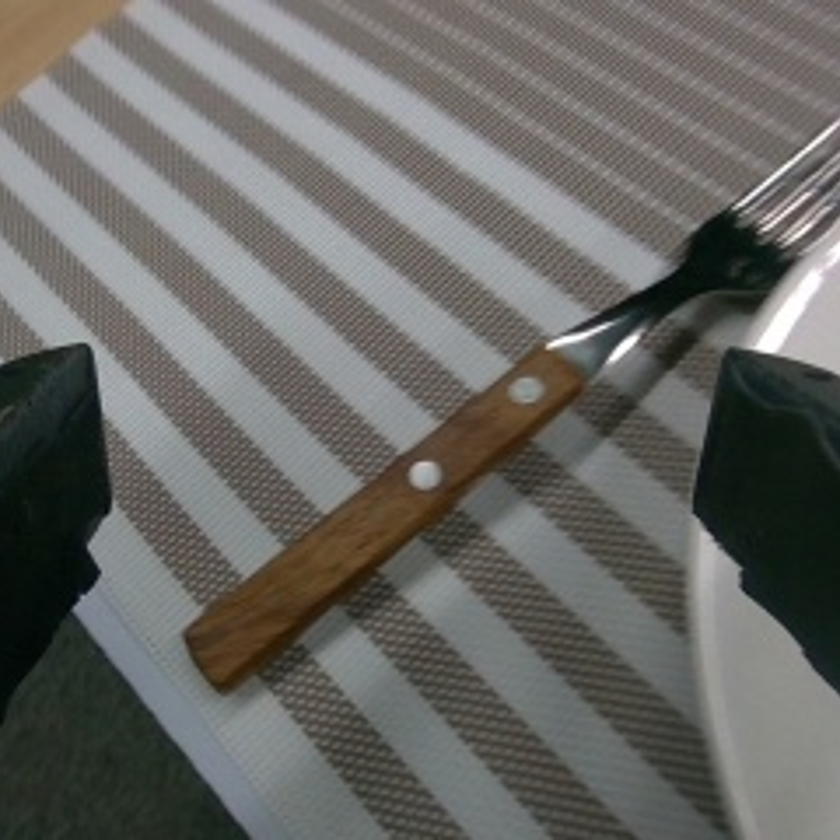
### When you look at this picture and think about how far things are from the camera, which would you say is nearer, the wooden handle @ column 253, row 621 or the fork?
wooden handle

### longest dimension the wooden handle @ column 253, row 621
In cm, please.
9.5

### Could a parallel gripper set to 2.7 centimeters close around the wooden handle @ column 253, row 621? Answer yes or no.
yes

